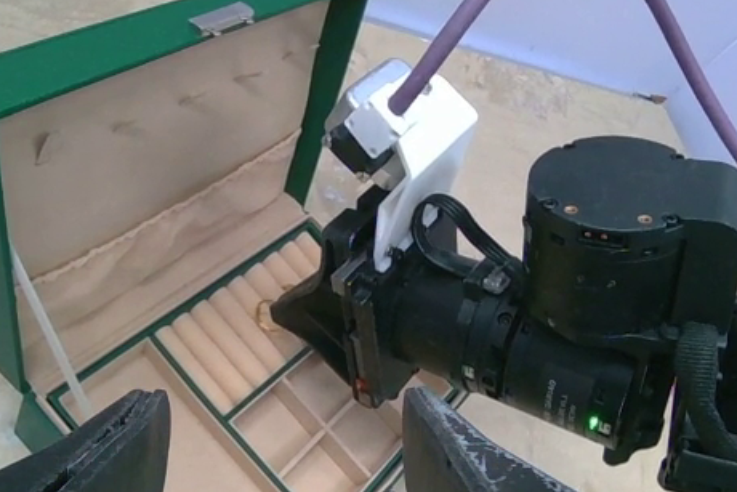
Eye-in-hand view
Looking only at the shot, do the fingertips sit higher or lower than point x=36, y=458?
The fingertips are higher in the shot.
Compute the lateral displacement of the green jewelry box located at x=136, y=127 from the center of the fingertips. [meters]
Around 0.075 m to the left.
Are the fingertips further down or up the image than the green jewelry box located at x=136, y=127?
The fingertips are further down in the image.
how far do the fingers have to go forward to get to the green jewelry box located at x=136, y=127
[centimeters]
It's 18.4 cm.
